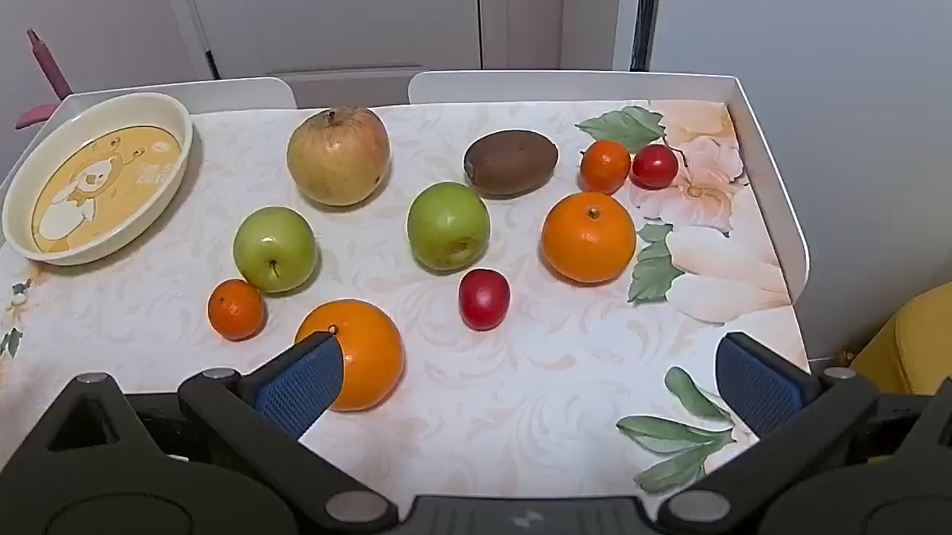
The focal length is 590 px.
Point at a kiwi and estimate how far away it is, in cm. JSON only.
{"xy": [510, 163], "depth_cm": 40.0}
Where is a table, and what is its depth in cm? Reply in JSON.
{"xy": [517, 407], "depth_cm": 30.8}
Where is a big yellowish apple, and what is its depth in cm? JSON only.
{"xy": [339, 157], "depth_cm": 37.2}
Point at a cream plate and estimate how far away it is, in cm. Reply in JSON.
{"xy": [100, 188], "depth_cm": 41.6}
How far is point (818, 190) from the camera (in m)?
0.68
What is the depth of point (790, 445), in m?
0.07
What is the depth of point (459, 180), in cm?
43.3
